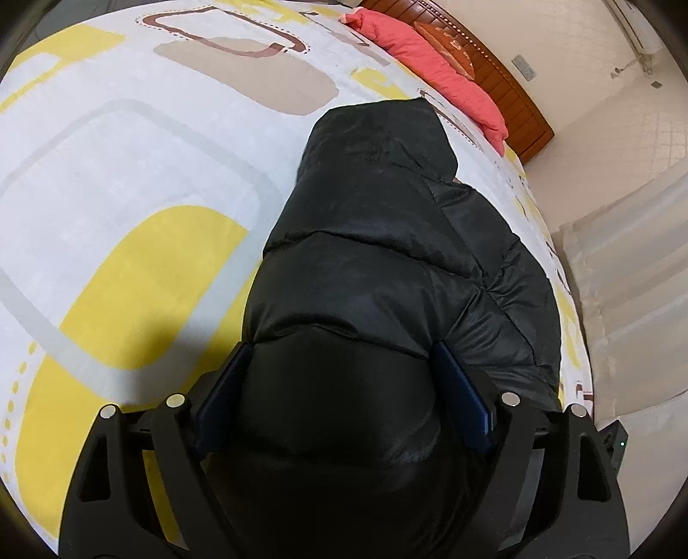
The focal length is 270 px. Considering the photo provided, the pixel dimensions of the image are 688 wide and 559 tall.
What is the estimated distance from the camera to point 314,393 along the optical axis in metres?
0.080

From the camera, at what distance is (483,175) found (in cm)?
49.6

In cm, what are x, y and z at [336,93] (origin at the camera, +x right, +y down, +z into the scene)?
(-0.8, -22.7, 27.2)

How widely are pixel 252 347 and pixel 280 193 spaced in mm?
100

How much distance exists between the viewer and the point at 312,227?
0.115 m

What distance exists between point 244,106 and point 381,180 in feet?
0.461

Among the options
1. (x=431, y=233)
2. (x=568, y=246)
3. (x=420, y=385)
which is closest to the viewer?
(x=420, y=385)

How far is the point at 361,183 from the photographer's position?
0.128 meters

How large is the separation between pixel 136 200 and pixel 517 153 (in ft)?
5.854

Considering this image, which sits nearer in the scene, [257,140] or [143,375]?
[143,375]

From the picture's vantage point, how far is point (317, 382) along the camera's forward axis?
8.2 centimetres

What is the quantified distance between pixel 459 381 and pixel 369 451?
1.54 inches

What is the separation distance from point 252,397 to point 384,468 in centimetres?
5.2

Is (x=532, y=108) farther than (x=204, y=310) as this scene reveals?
Yes

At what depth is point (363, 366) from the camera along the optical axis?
86mm

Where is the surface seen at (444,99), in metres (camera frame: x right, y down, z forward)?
(0.372, -0.657, 0.766)

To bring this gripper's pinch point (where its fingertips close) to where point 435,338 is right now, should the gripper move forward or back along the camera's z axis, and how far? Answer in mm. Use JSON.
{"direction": "back", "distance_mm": 20}

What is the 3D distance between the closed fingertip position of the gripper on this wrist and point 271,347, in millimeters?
46

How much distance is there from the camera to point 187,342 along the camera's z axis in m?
0.098

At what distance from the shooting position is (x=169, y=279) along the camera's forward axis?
0.103m

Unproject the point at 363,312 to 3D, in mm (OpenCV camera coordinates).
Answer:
(7, 13, 96)

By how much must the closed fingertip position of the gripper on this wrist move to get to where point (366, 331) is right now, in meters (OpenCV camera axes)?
(0.009, -0.015, -0.037)

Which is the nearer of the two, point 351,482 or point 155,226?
point 351,482

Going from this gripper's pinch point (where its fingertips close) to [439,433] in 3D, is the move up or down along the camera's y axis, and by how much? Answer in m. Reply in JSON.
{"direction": "down", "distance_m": 0.021}

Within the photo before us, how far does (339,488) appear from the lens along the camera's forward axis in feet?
0.199

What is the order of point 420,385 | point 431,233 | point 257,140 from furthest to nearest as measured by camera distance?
point 257,140 → point 431,233 → point 420,385

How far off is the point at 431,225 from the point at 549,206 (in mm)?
1345
